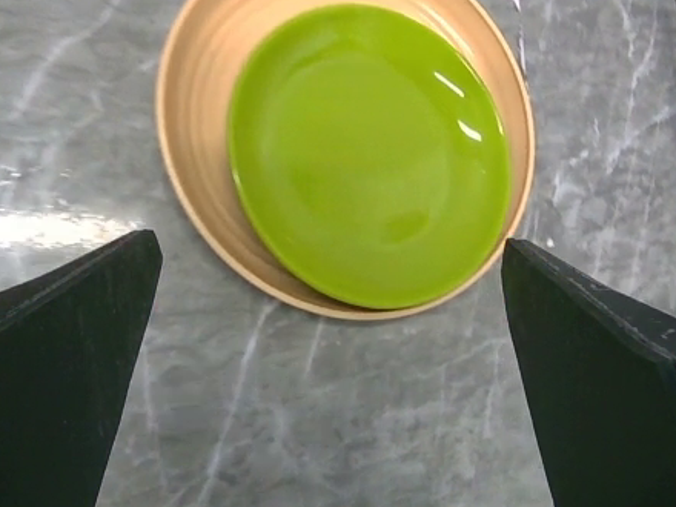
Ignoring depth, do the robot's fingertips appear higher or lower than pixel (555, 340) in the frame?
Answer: In the frame, the robot's fingertips appear higher than pixel (555, 340).
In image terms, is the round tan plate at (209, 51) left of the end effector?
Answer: Yes.
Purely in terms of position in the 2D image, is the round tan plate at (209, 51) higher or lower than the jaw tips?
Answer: The round tan plate at (209, 51) is higher in the 2D image.
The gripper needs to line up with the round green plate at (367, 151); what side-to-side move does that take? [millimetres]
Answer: Looks like 12 millimetres right.
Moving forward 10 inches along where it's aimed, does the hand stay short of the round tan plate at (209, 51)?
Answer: No.
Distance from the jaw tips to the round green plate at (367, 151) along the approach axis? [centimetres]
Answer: It's 12 centimetres.
